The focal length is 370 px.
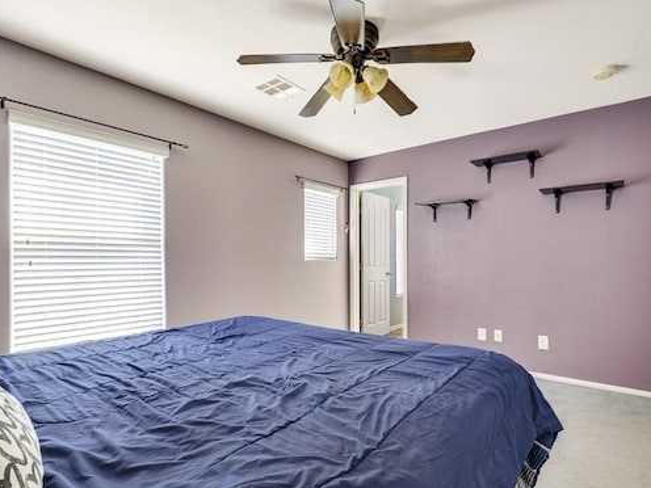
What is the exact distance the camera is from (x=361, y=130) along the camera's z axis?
3877mm

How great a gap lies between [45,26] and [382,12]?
193 cm

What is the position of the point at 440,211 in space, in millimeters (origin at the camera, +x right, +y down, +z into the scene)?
(1327, -364, 4191)

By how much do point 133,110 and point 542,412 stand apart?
10.8 feet

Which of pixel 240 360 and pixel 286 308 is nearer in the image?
pixel 240 360

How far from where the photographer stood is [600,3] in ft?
6.28

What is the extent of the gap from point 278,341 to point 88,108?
2.17 m

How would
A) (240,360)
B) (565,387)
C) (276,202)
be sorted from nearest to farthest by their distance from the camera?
(240,360) → (565,387) → (276,202)

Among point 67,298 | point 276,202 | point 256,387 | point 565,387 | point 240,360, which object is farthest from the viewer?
point 276,202

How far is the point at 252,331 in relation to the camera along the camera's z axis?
2.24 metres

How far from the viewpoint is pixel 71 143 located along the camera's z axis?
8.78 ft

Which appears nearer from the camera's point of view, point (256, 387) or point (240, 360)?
point (256, 387)

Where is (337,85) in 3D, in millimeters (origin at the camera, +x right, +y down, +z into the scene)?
(74, -858, 2050)

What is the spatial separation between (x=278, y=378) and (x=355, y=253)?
3694 millimetres

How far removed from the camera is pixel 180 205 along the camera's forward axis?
3237mm

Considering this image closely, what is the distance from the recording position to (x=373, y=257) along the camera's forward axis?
5279 millimetres

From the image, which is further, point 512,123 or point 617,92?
point 512,123

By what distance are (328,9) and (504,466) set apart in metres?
2.25

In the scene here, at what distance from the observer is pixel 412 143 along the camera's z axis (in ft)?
14.2

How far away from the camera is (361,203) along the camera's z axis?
5142mm

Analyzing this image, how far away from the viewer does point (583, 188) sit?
3.16 metres

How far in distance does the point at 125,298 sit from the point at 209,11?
6.78ft

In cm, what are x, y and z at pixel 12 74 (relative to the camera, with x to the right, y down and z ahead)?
(-190, -103, 243)
